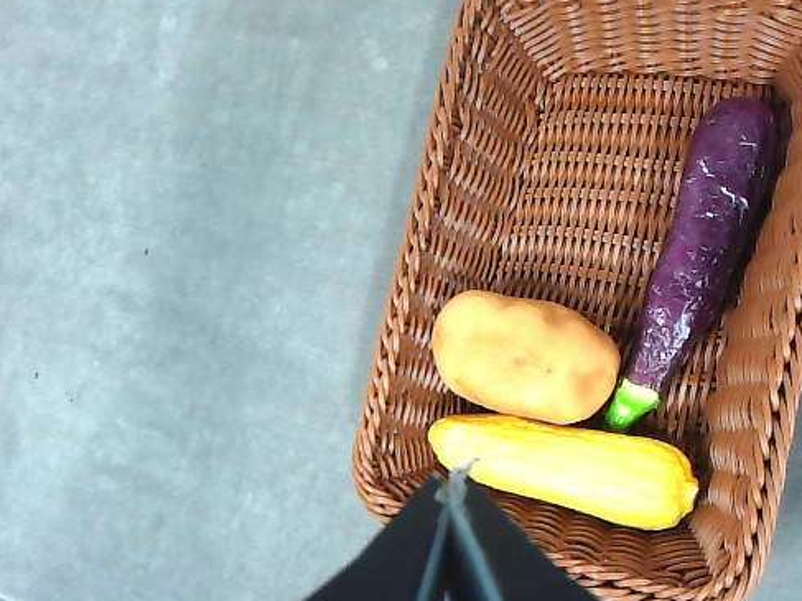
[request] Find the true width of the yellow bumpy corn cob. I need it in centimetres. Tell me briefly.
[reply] Something like 3.7 cm.
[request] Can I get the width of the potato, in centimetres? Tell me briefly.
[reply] Around 5.6 cm, I'd say.
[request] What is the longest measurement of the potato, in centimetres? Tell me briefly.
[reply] close to 8.9 cm
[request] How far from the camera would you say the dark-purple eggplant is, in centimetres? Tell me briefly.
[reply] Roughly 34.0 cm.
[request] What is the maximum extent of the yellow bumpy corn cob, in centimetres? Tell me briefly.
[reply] 13.0 cm end to end.
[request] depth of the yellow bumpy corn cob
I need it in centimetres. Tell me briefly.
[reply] It's about 34.5 cm away.
